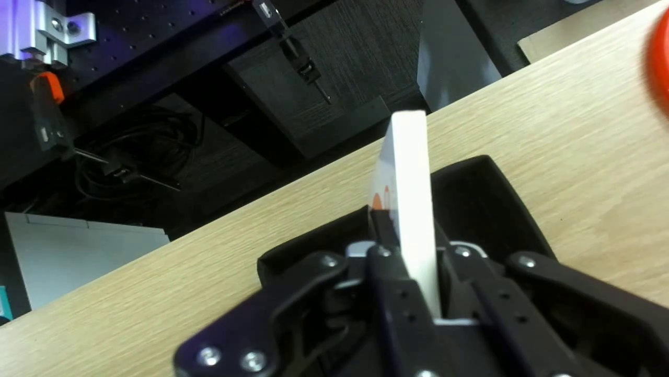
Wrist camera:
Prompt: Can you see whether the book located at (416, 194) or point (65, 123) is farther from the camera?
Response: Point (65, 123).

